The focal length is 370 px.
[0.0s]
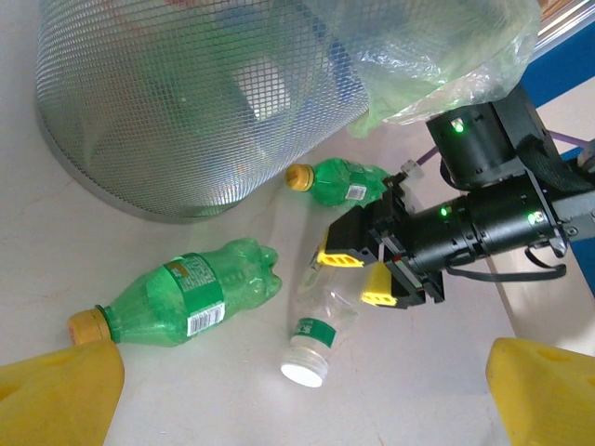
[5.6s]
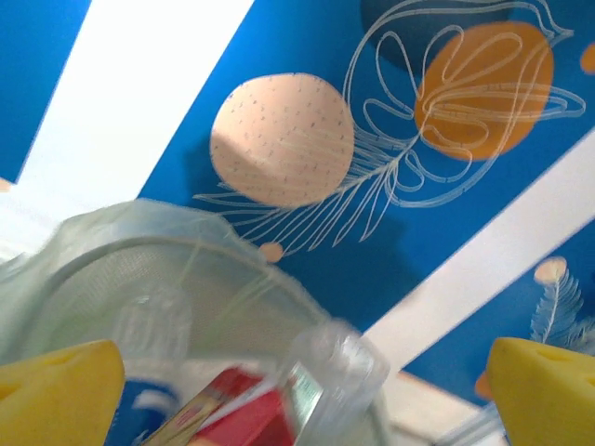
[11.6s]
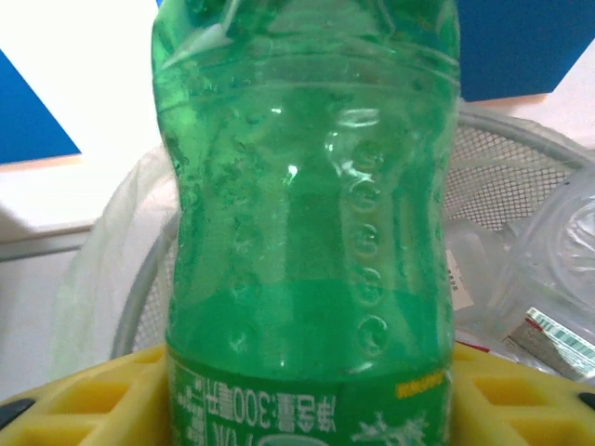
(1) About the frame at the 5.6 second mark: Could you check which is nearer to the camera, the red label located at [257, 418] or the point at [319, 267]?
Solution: red label located at [257, 418]
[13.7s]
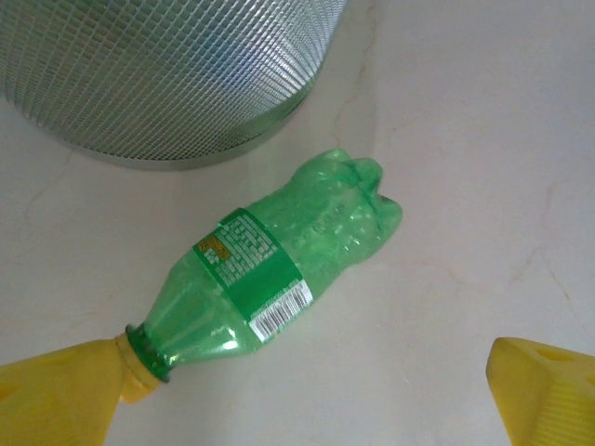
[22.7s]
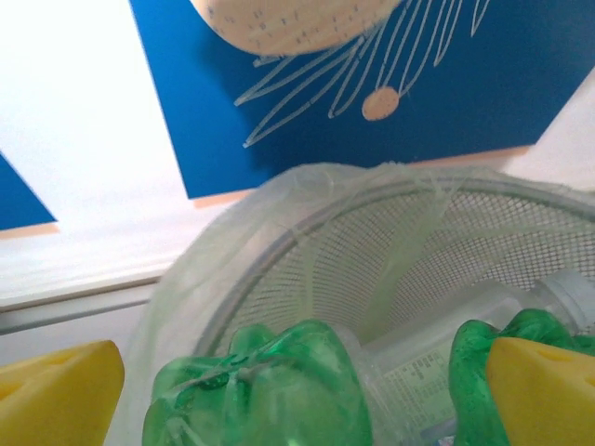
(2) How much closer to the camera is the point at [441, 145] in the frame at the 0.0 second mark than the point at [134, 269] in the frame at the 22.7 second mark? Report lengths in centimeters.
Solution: 16.3
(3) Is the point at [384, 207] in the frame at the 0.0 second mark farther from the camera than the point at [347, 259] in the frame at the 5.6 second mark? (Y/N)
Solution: N.
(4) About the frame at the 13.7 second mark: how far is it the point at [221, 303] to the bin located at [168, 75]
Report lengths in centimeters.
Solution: 9.1
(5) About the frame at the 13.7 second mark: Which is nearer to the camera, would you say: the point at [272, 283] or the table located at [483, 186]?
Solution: point at [272, 283]
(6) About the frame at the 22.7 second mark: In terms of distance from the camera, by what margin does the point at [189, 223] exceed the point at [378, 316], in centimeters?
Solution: 12.9
